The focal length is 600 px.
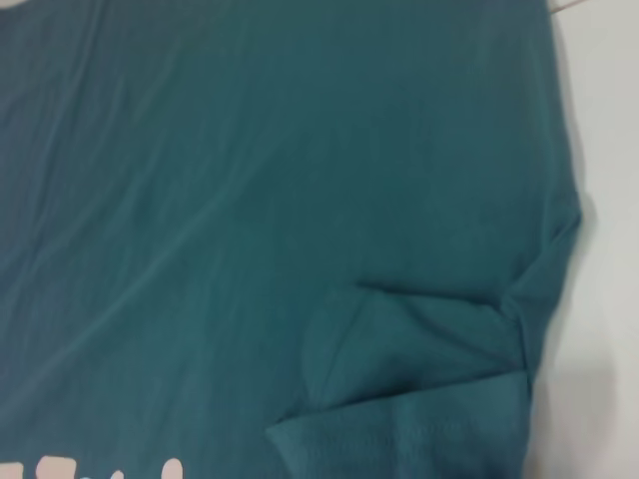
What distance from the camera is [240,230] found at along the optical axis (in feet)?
1.03

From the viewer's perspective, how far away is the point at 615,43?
0.25 meters

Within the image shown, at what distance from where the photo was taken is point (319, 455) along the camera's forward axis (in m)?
0.23

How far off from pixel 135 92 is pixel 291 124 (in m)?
0.16

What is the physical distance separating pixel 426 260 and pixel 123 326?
0.578 feet

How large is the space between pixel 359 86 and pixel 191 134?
0.388 feet

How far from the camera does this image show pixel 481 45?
0.28m

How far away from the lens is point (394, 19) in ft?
1.06

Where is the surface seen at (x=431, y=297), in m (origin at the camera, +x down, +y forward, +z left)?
(0.022, 0.239, -0.042)

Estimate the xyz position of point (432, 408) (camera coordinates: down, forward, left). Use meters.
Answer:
(0.060, 0.219, -0.039)

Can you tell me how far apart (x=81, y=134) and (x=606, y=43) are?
35.4 centimetres

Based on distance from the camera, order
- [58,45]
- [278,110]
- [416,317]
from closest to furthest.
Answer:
[416,317], [278,110], [58,45]

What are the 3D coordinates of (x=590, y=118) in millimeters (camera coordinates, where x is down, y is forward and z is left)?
(-49, 242, -105)

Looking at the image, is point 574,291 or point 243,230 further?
point 243,230

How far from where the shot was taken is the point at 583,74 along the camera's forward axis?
251mm

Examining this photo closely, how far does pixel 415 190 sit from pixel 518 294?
2.77 inches

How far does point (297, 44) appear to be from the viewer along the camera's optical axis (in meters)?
0.36

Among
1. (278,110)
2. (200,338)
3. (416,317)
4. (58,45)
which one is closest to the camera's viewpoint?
(416,317)

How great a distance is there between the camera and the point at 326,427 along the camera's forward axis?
233mm

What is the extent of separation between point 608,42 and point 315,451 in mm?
203

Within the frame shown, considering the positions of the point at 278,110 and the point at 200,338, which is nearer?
the point at 200,338

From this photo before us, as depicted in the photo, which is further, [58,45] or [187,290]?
[58,45]

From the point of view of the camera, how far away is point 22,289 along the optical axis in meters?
0.40
